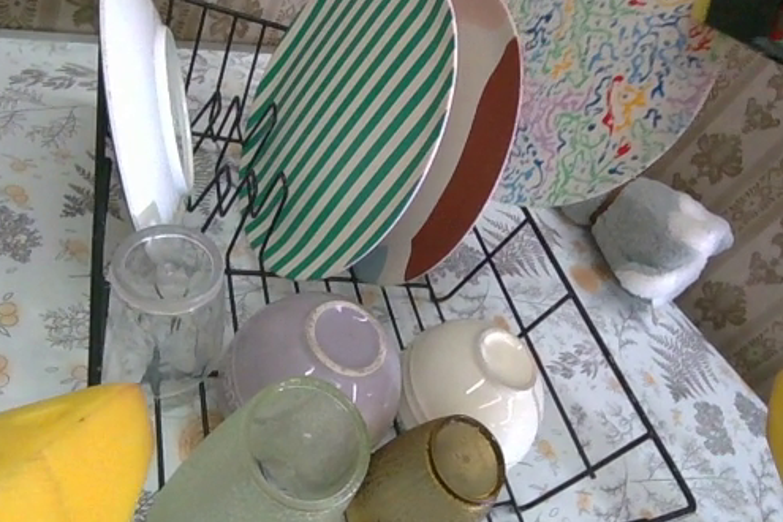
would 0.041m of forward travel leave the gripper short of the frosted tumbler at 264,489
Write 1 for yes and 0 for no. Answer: 1
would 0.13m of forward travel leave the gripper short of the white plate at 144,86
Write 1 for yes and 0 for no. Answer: 1
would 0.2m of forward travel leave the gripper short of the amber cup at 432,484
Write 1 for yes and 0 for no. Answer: 0
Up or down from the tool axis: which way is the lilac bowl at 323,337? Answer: down
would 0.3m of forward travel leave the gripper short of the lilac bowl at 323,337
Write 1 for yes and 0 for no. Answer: 0
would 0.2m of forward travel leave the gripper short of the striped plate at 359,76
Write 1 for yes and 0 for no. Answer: 1
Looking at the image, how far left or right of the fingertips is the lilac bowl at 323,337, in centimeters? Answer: 7.2cm left
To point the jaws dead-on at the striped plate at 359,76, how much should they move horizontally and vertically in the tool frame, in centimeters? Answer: 6.3cm left, then 5.3cm down
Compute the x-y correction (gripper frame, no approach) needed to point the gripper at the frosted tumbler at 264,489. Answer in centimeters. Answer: 7.1cm left, then 13.7cm down
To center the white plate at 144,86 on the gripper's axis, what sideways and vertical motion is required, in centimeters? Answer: 16.8cm left, then 2.9cm down
